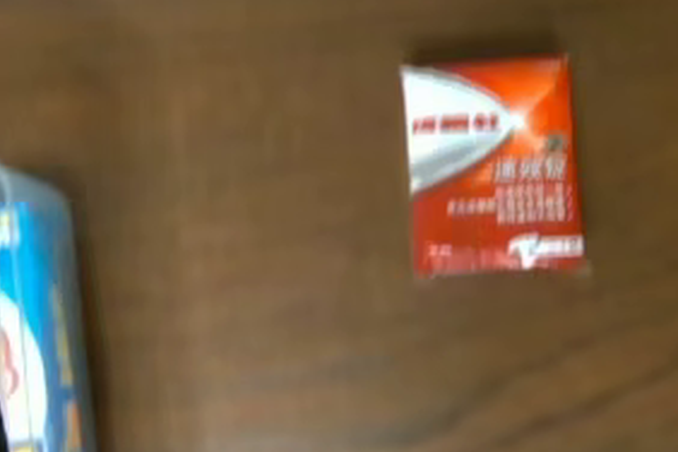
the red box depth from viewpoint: 318 millimetres
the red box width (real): 68 millimetres
